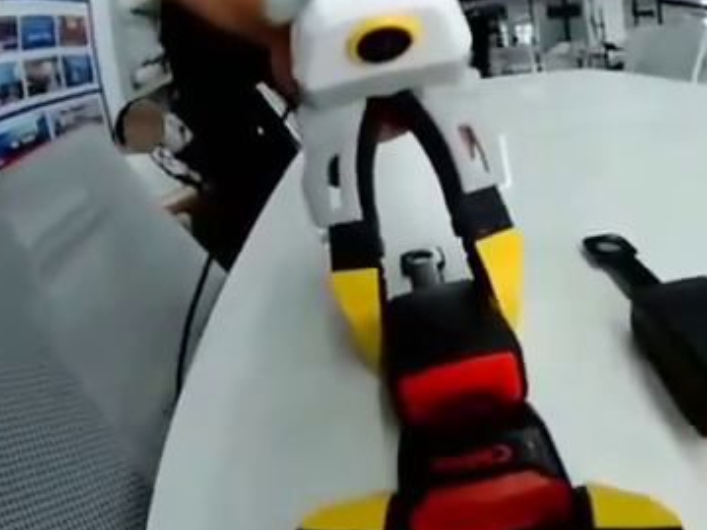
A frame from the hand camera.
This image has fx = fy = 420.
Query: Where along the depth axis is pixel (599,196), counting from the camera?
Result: 11.6 inches
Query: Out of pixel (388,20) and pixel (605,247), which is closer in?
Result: pixel (388,20)
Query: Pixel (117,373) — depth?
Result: 8.8 inches
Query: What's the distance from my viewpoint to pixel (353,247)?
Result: 7.4 inches
